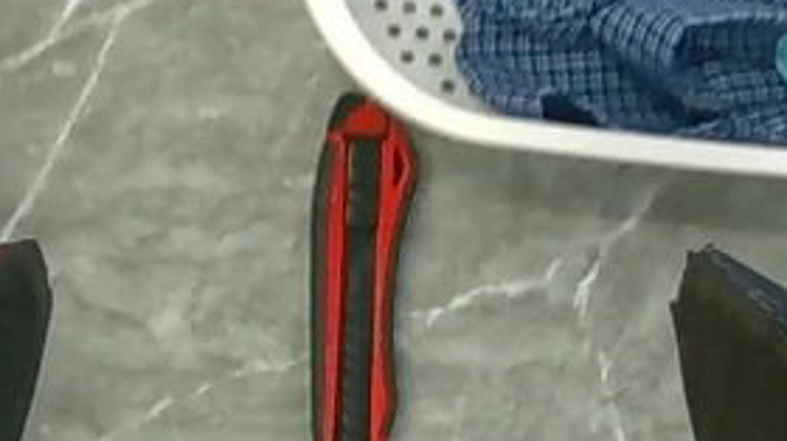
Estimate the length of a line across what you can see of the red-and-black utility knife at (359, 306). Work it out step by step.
Actual span ≈ 3.1 cm
Edges: (311, 302), (392, 310)
Span in pixels = sqrt((392 - 311)^2 + (310 - 302)^2) = 81 px
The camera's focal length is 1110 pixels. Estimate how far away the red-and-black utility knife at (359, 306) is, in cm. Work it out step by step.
Depth = focal length * actual span / span in pixels = 1110 * 3.1 / 81 = 42.5 cm
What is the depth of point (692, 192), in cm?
47.7
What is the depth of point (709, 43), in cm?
44.4
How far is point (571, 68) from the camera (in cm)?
44.6
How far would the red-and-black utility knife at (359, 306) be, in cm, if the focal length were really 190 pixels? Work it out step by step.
Depth = focal length * actual span / span in pixels = 190 * 3.1 / 81 = 7.3 cm
